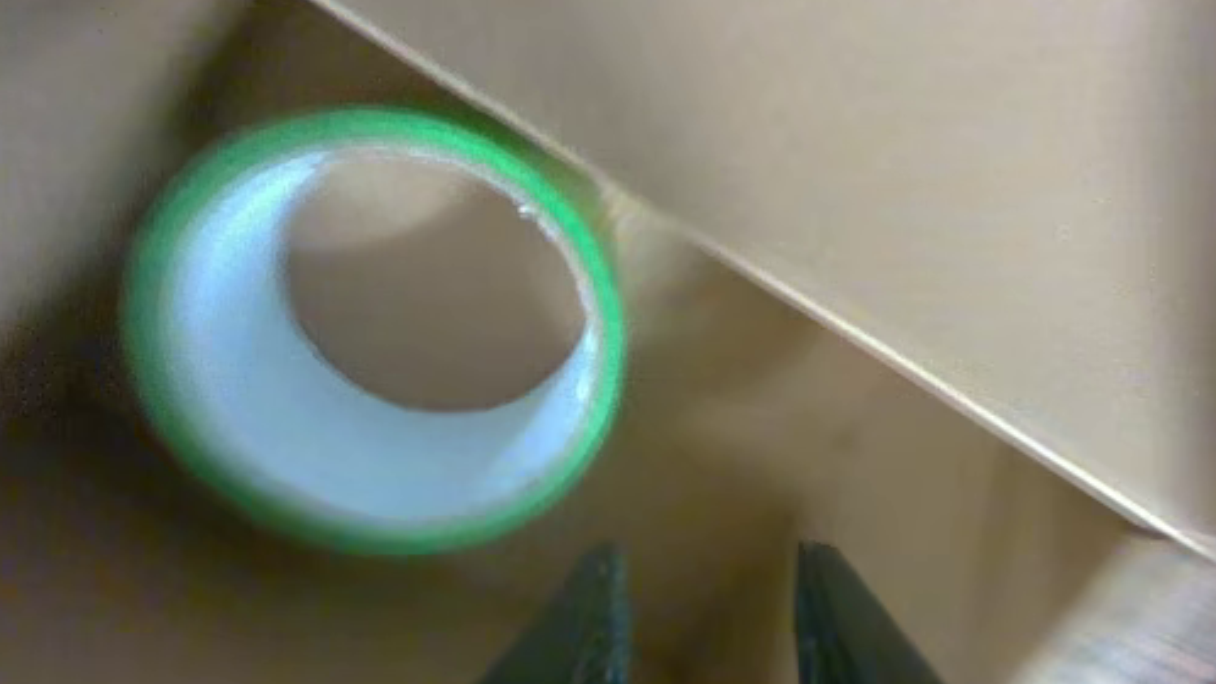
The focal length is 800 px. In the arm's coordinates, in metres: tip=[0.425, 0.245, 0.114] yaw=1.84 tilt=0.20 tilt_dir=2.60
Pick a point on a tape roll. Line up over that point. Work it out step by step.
Tape roll: pixel (369, 475)
Where the gripper would land: (650, 287)
Gap right in the picture ≈ -0.066 m
Gap up in the picture ≈ -0.033 m
Picture right, in the arm's axes = (cos(yaw), sin(yaw)) = (cos(1.84), sin(1.84)) = (-0.266, 0.964)
Picture up, in the arm's axes = (-sin(yaw), cos(yaw)) = (-0.964, -0.266)
Move = gap right · picture right + gap up · picture up = -0.066 · (-0.266, 0.964) + (-0.033) · (-0.964, -0.266) = (0.049, -0.055) m
Goal = tip + move = (0.425, 0.245) + (0.049, -0.055) = (0.474, 0.190) m
Length of the move = √(0.049² + (-0.055)²) = 0.074 m
Already lined up (within 0.02 m)? 0.074 ≥ 0.02, so no
